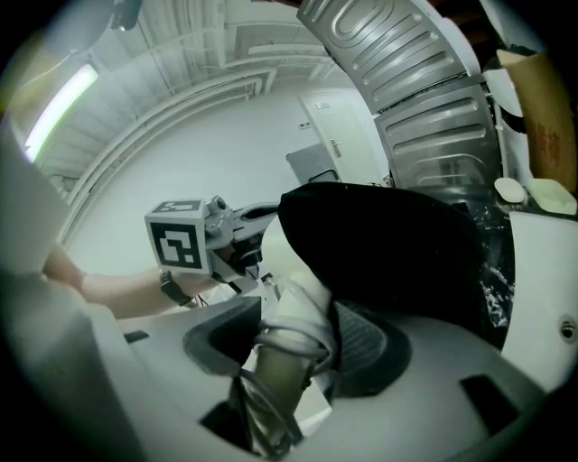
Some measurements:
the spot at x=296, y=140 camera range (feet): 6.0
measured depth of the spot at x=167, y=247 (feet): 0.4
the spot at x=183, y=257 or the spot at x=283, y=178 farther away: spot at x=283, y=178
